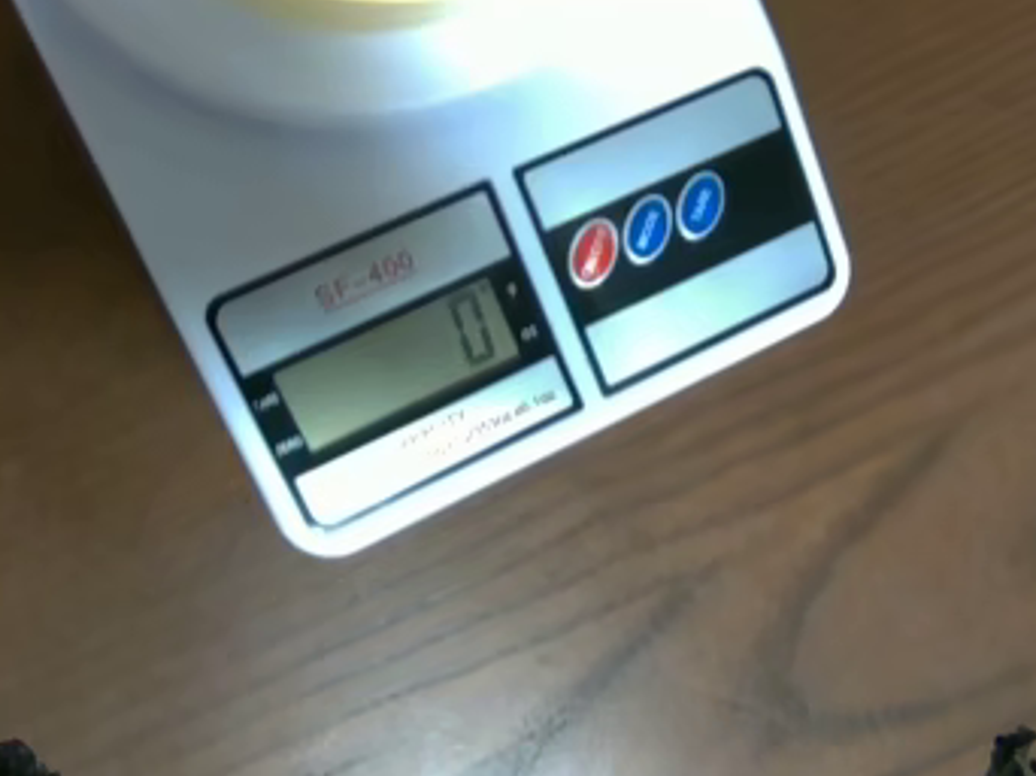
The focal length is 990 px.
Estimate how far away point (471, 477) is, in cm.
22.3
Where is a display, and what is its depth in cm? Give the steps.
Position in the image: (446, 344)
Edges: (292, 413), (505, 317)
Size in the image = sqrt((505 - 292)**2 + (413 - 317)**2) = 234 px
Actual size ~ 5.1 cm
Depth = focal length * actual size / size in the image = 990 * 5.1 / 234 = 21.6 cm
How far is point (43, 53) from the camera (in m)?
0.194
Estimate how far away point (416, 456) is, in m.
0.218
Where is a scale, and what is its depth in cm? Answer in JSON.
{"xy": [480, 210], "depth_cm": 21.5}
